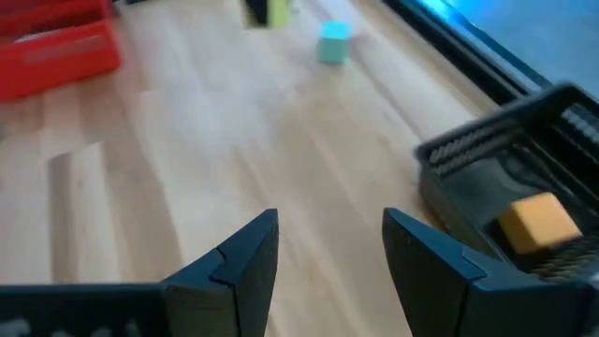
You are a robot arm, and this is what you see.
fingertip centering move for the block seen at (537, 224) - 14.9 centimeters right, 5.2 centimeters down
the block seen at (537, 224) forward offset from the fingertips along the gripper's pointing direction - 8.6 centimeters
